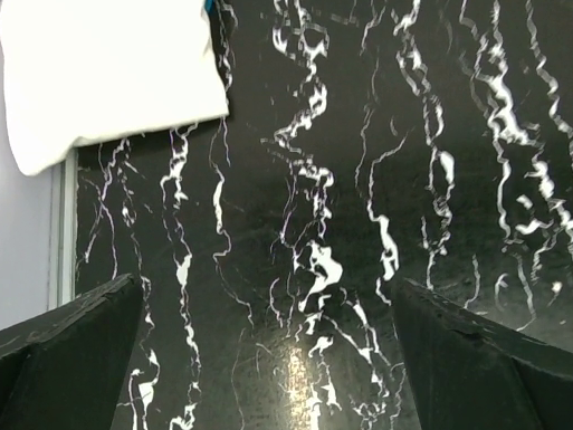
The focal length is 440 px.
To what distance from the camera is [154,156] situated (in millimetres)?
416

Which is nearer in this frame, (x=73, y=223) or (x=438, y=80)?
(x=438, y=80)

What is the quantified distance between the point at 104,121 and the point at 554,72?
390 mm

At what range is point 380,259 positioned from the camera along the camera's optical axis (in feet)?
1.17

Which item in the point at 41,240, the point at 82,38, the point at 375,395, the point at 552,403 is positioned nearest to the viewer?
the point at 552,403

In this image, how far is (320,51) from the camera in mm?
408

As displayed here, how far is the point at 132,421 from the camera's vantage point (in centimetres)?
36.3

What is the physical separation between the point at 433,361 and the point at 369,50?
0.34 m

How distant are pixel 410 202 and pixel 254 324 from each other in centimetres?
16.4

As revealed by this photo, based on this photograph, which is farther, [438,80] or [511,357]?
[438,80]

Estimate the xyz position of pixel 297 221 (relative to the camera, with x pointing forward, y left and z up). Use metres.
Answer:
(0.376, -0.009, -0.006)

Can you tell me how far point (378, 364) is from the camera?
338mm

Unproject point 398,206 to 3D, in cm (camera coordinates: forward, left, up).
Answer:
(36.3, -9.2, 0.7)

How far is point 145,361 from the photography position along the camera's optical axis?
0.37 m

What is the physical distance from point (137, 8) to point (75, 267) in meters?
0.25

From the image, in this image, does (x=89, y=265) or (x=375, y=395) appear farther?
(x=89, y=265)

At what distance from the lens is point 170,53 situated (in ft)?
1.31

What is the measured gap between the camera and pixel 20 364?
2.98 inches

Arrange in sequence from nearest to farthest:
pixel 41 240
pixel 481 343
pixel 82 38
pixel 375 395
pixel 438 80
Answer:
pixel 481 343
pixel 375 395
pixel 438 80
pixel 82 38
pixel 41 240

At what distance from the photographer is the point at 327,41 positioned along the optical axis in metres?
0.41

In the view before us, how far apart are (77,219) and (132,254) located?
0.234 ft

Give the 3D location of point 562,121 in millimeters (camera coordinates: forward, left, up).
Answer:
(354, -220, 75)
